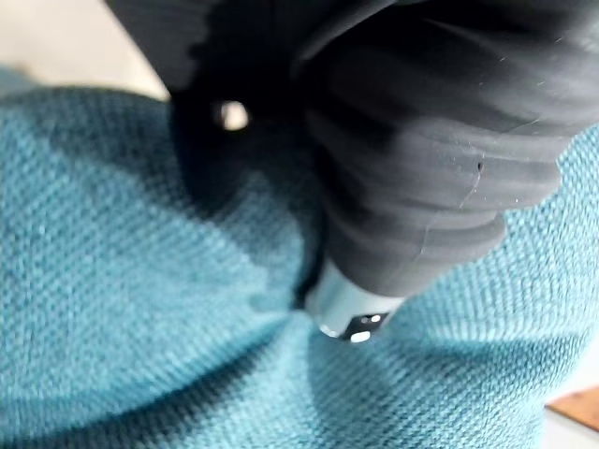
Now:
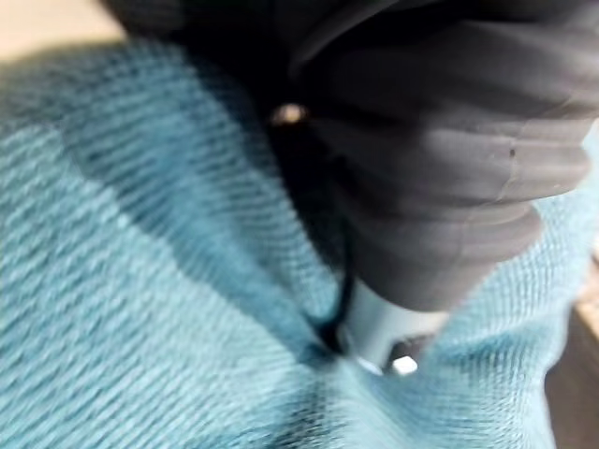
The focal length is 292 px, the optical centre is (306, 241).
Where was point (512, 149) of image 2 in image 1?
moved
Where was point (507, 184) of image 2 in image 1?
moved
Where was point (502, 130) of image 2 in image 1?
moved
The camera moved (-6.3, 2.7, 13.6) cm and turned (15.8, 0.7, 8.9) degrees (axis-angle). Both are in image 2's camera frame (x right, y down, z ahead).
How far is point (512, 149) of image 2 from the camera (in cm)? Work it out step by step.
In image 1: it moved, so can't triangulate
Depth ≈ 6.9 cm
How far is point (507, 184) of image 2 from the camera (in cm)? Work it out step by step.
In image 1: it moved, so can't triangulate
Depth ≈ 7.1 cm
